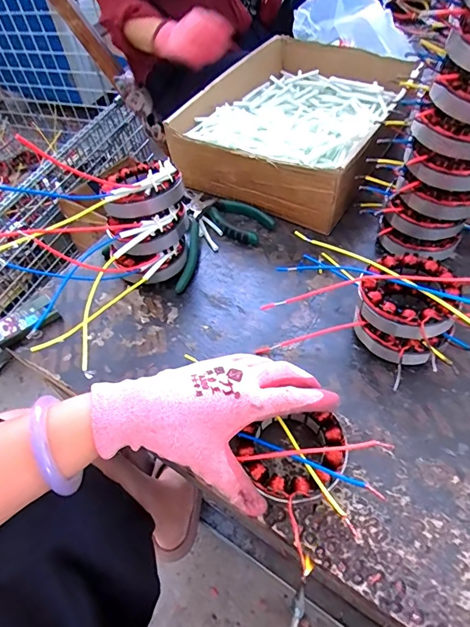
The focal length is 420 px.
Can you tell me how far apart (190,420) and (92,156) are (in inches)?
42.64

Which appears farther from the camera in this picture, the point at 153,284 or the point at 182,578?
the point at 182,578

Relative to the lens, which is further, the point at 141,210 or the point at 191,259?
the point at 191,259

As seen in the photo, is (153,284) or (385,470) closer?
(385,470)

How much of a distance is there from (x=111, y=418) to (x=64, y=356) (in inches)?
7.02

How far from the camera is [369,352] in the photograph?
401 mm

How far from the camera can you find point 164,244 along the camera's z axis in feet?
1.434

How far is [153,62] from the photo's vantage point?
2.988 feet

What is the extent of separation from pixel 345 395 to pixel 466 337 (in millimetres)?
139

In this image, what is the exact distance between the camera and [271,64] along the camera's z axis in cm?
65.8

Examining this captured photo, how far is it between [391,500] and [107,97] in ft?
4.323

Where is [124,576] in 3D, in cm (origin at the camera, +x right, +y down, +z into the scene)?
(-10.9, 25.9, 40.9)

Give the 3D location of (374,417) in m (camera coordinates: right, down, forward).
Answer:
(0.122, 0.090, 0.363)

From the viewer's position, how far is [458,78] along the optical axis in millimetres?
332

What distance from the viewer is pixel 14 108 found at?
1.468 m

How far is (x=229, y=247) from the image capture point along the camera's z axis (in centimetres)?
50.9

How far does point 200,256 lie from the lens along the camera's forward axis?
493mm

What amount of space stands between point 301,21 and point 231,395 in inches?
24.42

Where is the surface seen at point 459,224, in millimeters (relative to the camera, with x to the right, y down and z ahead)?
(230, -91, 425)

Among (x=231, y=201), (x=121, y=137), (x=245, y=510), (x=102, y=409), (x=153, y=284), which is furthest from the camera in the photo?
(x=121, y=137)

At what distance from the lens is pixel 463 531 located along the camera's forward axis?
0.303 meters

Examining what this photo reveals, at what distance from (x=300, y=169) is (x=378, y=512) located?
0.337 metres

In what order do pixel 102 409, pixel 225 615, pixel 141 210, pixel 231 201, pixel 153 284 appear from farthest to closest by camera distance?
pixel 225 615, pixel 231 201, pixel 153 284, pixel 141 210, pixel 102 409
